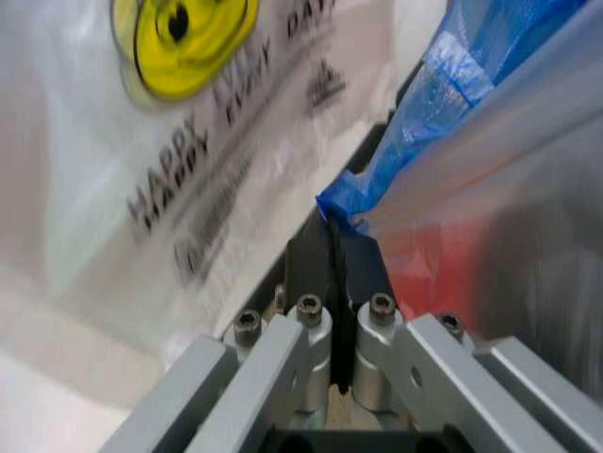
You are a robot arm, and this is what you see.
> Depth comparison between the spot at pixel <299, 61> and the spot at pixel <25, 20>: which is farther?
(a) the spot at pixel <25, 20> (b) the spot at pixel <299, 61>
b
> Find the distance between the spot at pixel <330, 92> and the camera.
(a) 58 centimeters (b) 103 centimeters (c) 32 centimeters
c
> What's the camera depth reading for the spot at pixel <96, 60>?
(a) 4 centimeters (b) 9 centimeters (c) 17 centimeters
c
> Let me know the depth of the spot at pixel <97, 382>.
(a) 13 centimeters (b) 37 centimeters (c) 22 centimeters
c
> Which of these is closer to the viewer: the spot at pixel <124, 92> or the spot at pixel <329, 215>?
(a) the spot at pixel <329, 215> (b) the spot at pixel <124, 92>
a
